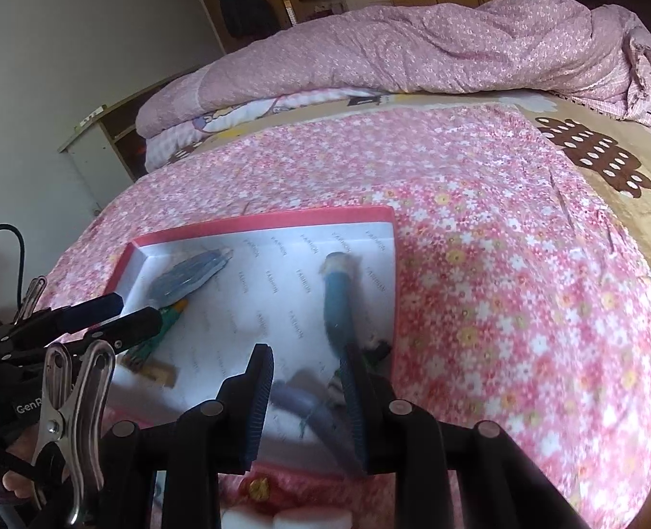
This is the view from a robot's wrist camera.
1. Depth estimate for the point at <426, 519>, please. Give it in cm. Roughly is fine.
Looks like 4 cm.
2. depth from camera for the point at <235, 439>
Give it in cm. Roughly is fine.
I'd say 7 cm.
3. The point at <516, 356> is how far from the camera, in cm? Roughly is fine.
15 cm from the camera.
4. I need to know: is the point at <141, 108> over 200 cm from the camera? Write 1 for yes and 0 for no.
0
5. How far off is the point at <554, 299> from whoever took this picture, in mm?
Somewhere near 158 mm.
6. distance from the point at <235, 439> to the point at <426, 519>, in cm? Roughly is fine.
Close to 5 cm.
